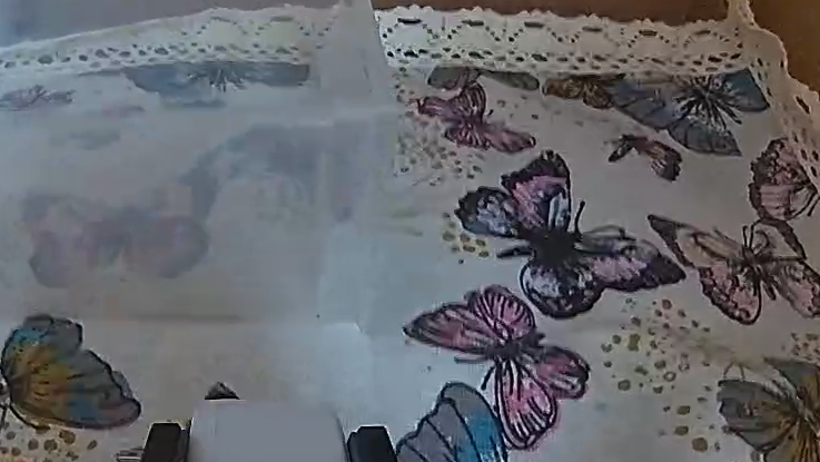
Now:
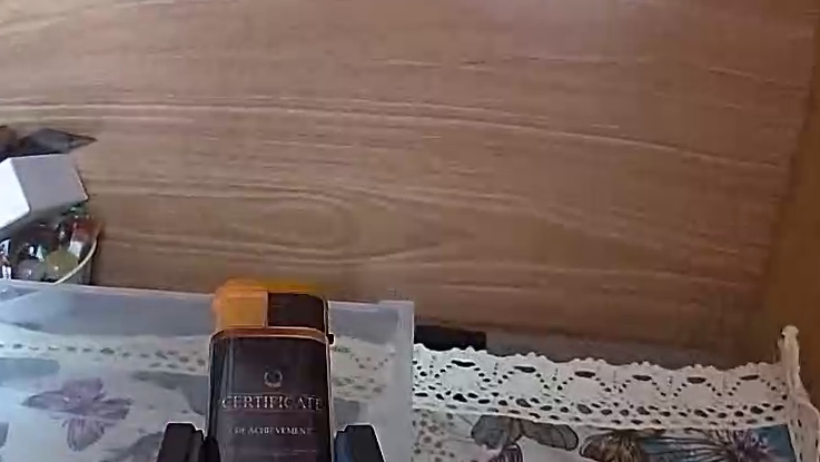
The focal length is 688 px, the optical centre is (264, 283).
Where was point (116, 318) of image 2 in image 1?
[53, 25]
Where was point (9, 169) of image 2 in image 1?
out of view
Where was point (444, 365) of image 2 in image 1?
[390, 24]
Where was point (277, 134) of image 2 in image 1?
out of view
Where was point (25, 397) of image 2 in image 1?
out of view
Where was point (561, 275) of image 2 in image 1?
out of view
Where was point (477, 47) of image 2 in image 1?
out of view
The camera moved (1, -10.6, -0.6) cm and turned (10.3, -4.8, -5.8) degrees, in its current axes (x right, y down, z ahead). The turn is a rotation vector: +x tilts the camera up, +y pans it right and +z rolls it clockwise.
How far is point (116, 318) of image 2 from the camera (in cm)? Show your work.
Same point in image 1: (53, 25)
Lens distortion: too large to triangulate
Depth by eye ~ 35.5 cm
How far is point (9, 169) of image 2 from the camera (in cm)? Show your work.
Same point in image 1: out of view, so can't triangulate
Depth by eye ~ 36.5 cm
